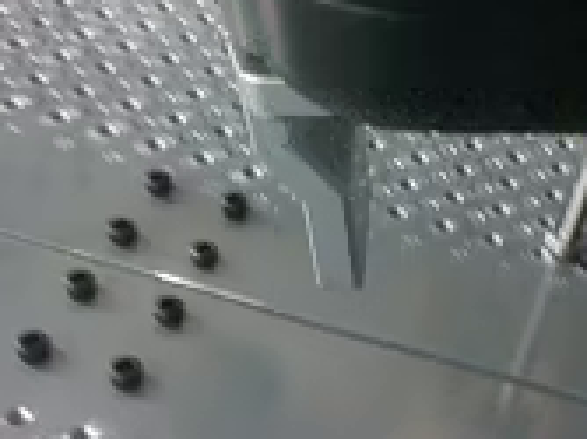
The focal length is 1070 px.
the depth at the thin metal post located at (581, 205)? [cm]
40.3
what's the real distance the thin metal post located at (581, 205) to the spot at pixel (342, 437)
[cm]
13.6
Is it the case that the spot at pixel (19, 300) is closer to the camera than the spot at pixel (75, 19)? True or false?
true
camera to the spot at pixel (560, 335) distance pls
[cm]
38.4
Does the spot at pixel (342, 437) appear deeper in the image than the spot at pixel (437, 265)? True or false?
false
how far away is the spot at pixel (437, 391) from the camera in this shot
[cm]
35.9
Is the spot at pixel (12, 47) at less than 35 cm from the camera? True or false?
false
